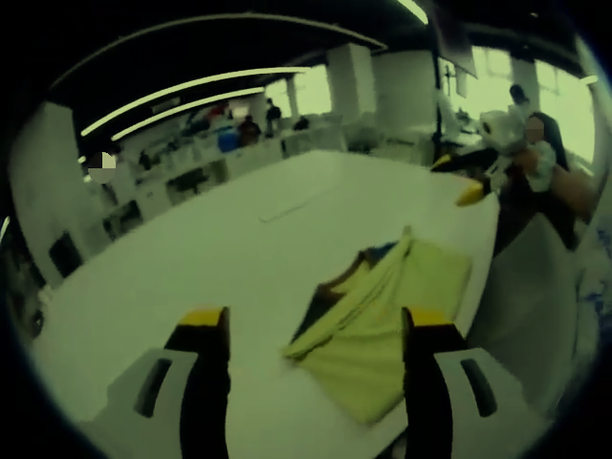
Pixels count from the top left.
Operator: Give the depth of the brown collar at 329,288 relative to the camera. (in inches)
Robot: 13.8
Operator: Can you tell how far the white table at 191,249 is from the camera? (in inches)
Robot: 20.9
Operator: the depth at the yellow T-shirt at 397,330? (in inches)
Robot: 10.1
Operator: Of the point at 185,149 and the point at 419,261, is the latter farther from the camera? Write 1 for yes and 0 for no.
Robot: 0
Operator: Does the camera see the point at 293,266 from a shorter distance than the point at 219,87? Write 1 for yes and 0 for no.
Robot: 1
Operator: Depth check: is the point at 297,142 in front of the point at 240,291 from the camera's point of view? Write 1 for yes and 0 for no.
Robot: 0
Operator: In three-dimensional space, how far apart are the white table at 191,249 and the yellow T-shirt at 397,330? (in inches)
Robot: 22.5
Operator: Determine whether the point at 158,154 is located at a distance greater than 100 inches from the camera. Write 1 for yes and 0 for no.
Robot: 1
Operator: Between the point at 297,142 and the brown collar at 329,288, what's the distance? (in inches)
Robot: 101.3
